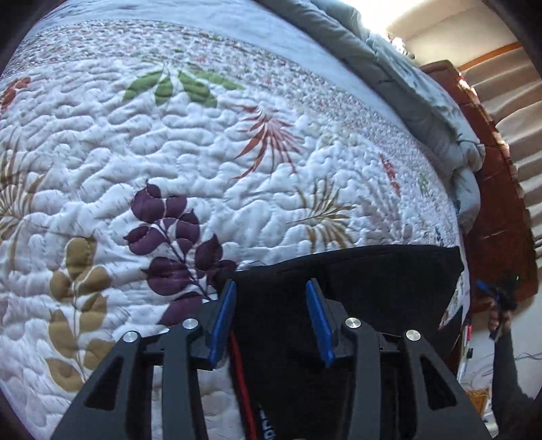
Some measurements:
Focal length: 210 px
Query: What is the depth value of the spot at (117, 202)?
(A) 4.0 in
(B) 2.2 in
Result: (A) 4.0 in
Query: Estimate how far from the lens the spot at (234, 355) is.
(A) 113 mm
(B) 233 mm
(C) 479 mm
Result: (A) 113 mm
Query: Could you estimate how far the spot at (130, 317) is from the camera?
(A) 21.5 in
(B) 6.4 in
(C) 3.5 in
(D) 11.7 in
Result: (C) 3.5 in
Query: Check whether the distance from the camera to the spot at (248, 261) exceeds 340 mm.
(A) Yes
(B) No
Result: (B) No
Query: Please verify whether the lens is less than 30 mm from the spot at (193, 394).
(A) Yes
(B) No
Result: (B) No
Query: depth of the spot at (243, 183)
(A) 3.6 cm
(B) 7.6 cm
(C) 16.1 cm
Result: (C) 16.1 cm
